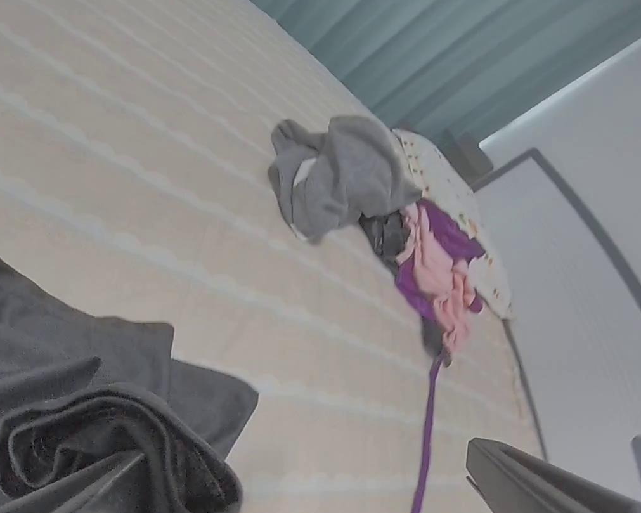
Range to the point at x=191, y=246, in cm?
26.2 cm
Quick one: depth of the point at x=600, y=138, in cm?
104.7 cm
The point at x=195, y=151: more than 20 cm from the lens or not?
Yes
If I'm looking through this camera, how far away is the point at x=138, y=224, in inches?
9.2 in
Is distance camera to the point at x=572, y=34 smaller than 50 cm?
No
